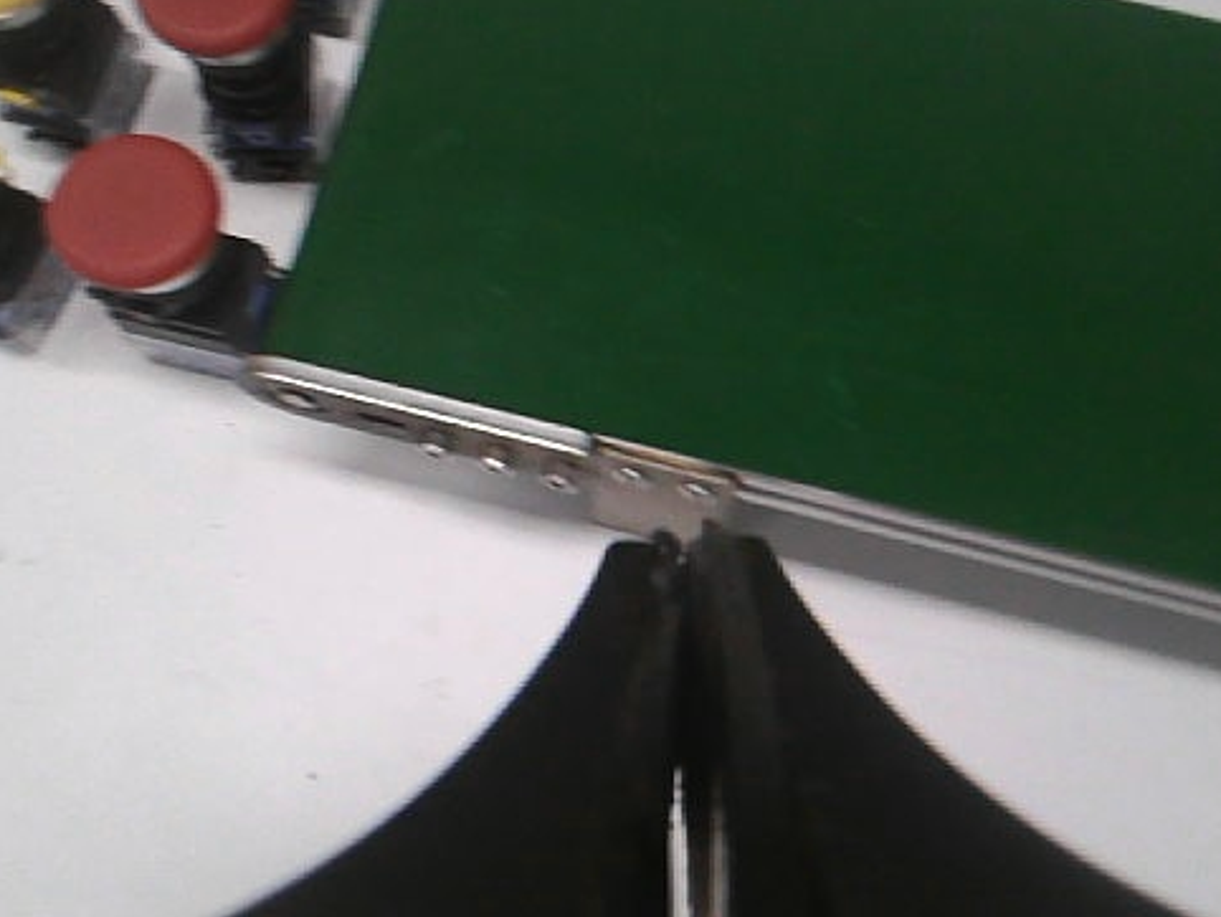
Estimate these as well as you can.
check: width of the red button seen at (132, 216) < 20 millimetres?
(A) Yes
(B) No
B
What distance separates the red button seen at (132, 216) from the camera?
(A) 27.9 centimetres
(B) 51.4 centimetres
A
